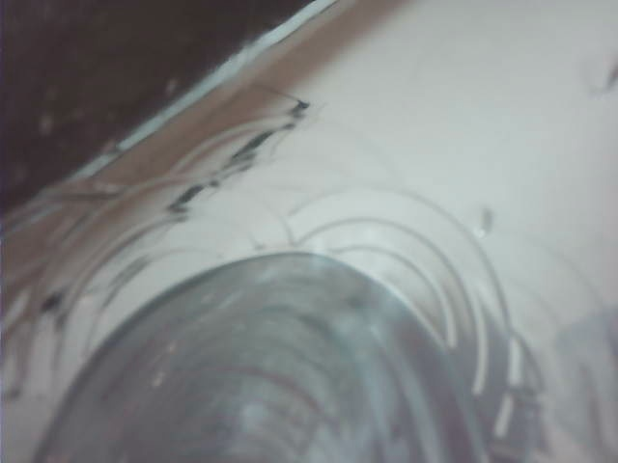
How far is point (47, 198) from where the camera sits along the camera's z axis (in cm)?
43.0

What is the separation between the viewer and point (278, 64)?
1.670ft

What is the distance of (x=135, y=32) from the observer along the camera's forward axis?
40.2 centimetres

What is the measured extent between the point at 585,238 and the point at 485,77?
0.19 meters

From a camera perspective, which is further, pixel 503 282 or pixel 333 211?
pixel 333 211

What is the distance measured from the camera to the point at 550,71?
356 millimetres

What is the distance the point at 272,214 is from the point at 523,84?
0.23m

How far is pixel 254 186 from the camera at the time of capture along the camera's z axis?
1.223 ft

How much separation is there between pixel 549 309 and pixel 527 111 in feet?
0.56

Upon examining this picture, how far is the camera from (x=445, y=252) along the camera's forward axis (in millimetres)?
285

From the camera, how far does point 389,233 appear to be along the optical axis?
0.31 metres

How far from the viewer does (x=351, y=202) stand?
0.33 m

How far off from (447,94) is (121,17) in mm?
294

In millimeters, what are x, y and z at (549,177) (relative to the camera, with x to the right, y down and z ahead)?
(151, -36, 287)

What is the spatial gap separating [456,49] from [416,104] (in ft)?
0.28

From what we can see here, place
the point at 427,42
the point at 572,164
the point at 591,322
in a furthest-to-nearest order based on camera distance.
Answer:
the point at 427,42 > the point at 572,164 > the point at 591,322

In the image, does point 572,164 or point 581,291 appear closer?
point 581,291

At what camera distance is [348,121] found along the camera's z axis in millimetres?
396

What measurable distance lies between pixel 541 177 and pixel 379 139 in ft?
0.42

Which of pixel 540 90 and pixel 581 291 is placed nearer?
pixel 581 291

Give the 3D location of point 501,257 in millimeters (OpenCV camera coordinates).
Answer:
(109, 14, 259)

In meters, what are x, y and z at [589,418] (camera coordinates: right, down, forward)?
(0.119, 0.081, 0.192)

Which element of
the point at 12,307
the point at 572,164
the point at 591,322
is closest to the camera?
the point at 591,322
